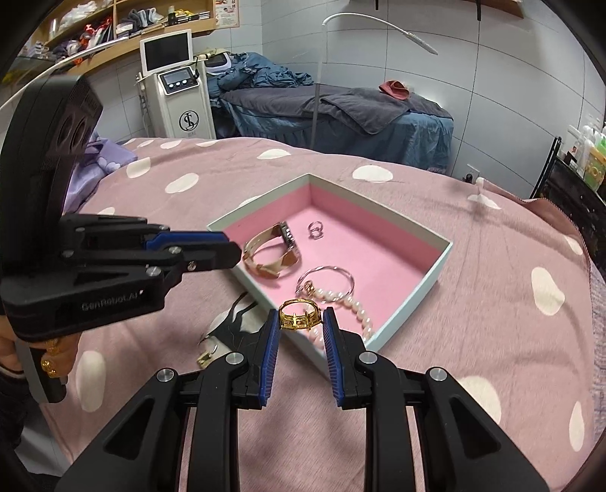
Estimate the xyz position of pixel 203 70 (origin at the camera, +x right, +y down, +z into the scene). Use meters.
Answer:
(-0.609, -1.131, 0.995)

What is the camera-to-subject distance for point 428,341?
0.166m

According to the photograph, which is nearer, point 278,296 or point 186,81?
point 278,296

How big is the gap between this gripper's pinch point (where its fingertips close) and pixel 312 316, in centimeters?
0.5

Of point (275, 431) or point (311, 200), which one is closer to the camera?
point (275, 431)

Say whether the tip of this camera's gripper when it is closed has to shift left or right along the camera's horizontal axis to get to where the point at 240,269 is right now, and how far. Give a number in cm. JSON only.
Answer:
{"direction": "left", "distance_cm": 5.3}

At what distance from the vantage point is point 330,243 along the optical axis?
26.4 cm

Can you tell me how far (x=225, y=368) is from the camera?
69 mm

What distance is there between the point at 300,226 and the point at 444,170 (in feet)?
3.225

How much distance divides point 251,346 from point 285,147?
0.480 m

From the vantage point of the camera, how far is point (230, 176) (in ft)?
1.284

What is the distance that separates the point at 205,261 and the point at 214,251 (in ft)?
0.039

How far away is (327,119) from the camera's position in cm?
75.9

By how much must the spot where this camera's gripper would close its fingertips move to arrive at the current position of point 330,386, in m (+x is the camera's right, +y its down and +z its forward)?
(0.020, 0.063, 0.025)

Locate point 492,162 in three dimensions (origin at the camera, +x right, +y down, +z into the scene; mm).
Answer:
(991, -480, 837)

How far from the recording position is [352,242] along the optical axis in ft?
0.860

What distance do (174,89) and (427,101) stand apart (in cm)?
135.6

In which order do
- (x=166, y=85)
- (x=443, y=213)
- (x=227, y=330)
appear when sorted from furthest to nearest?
(x=166, y=85), (x=443, y=213), (x=227, y=330)

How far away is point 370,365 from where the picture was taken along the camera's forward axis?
0.071 metres

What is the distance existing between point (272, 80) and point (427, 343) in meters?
1.838

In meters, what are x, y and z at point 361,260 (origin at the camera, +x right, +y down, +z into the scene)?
(0.062, 0.006, 0.240)

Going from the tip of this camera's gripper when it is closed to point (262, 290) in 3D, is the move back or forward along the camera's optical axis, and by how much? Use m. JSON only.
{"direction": "forward", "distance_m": 0.037}

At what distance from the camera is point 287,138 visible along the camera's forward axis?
1.049 meters

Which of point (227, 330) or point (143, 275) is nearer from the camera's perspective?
point (143, 275)

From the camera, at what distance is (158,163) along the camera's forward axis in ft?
1.522

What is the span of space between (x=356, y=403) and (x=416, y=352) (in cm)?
13.0

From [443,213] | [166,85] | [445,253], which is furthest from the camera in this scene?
[166,85]
